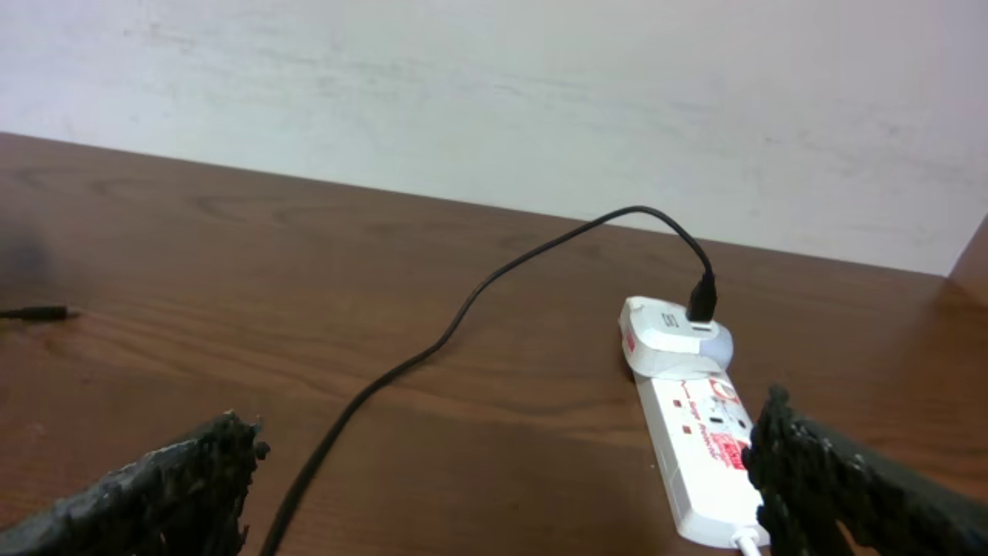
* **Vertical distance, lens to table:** 24.4 cm
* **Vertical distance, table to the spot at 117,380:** 0.0 cm
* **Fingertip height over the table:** 16.6 cm
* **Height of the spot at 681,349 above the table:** 4.8 cm
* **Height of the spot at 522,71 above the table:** 15.6 cm
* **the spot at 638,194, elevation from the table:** 3.6 cm
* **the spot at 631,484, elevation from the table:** 0.0 cm
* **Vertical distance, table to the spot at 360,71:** 13.5 cm
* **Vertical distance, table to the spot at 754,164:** 9.2 cm
